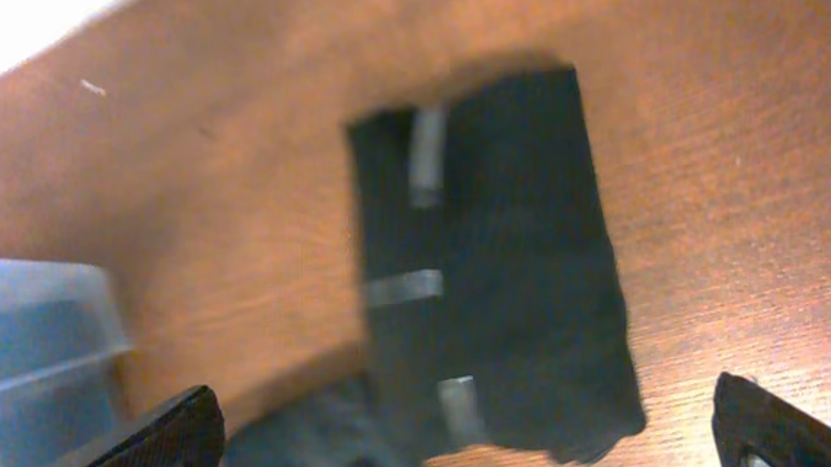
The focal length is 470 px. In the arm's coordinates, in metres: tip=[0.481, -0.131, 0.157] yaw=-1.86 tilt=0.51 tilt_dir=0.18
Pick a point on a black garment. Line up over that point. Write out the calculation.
Black garment: at (523, 328)
Spot straight below the gripper: (511, 325)
Offset right in the picture ≈ 0.005 m
Offset up in the picture ≈ -0.002 m
Picture right, in the arm's axes = (cos(yaw), sin(yaw)) = (cos(-1.86), sin(-1.86)) = (-0.285, -0.958)
Picture up, in the arm's axes = (-sin(yaw), cos(yaw)) = (0.958, -0.285)
Move = offset right * picture right + offset up * picture up = 0.005 * (-0.285, -0.958) + (-0.002) * (0.958, -0.285) = (-0.003, -0.004) m
New position = tip + move = (0.481, -0.131) + (-0.003, -0.004) = (0.478, -0.135) m
Distance to move = sqrt((-0.003)^2 + (-0.004)^2) = 0.005 m
Lined up to begin with (within 0.02 m)? 0.005 < 0.02, so yes
